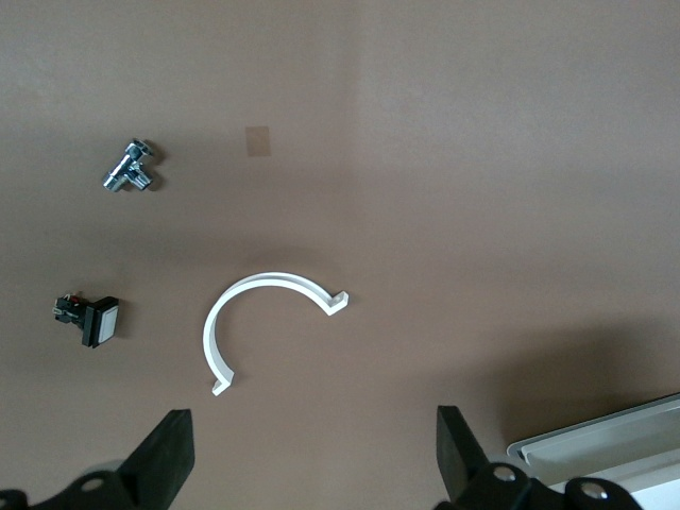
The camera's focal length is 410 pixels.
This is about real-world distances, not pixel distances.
Give me the direct distance from point (102, 153) to point (141, 258).
=> About 11.5 cm.
Give me the direct distance from point (536, 102) to point (181, 259).
=> About 41.1 cm.
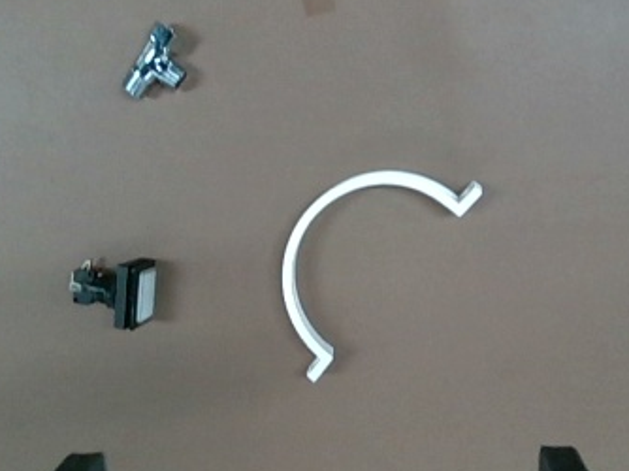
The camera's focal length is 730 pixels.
Give me the direct distance from point (219, 202) to point (304, 466).
=> About 22.6 cm.
Give me the direct distance from point (622, 219) to point (441, 409).
=> About 20.9 cm.
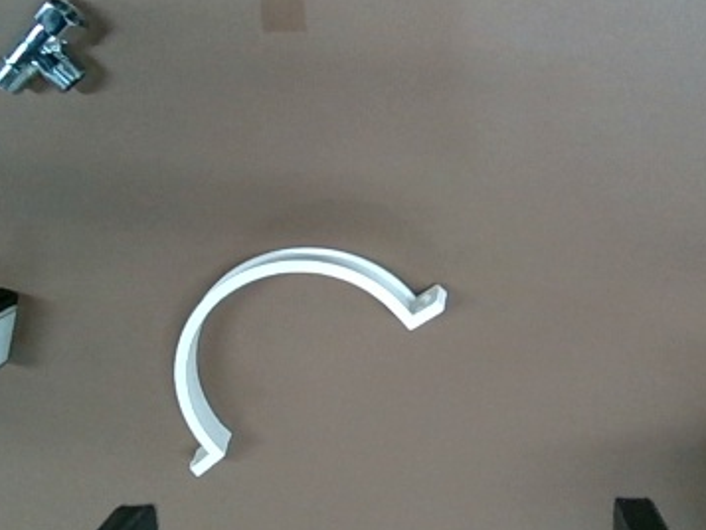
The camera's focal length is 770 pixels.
Give me the direct distance from point (568, 293) to point (479, 353).
=> About 6.8 cm.
Give me the direct distance from point (238, 349) to point (52, 12).
=> About 22.1 cm.
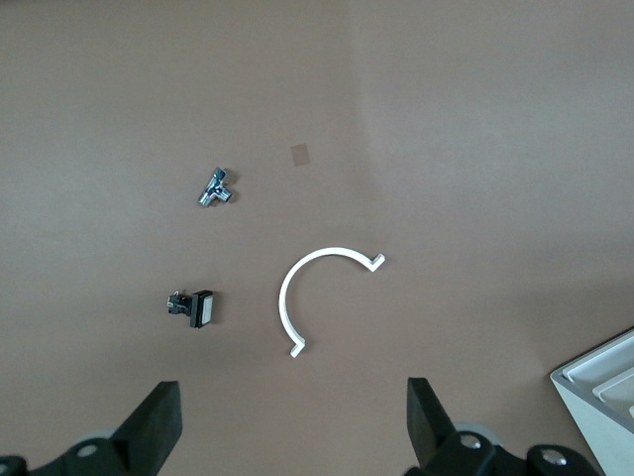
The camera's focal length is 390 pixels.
Give me the direct distance from point (214, 188) to point (163, 446).
=> About 45.4 cm.
Give me the direct distance from point (40, 365) to point (549, 143).
=> About 83.7 cm.
